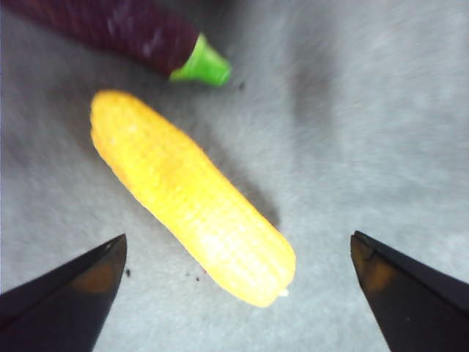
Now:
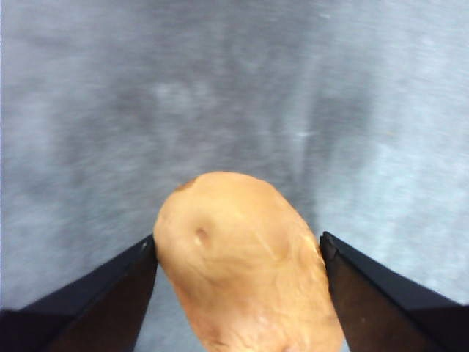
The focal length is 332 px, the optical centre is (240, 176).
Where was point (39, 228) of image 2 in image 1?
out of view
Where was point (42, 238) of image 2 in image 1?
out of view
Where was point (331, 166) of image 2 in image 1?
out of view
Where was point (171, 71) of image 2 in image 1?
out of view
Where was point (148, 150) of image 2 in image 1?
out of view
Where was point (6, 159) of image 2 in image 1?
out of view
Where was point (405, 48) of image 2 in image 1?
out of view
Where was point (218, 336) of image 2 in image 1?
out of view
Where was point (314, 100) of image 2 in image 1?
out of view
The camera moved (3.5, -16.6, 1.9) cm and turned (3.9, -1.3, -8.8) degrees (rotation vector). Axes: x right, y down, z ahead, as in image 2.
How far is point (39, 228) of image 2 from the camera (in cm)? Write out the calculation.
Match in image 1: out of view, so can't triangulate
Depth ≈ 14.4 cm
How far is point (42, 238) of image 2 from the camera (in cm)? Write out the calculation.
Match in image 1: out of view, so can't triangulate
Depth ≈ 14.5 cm
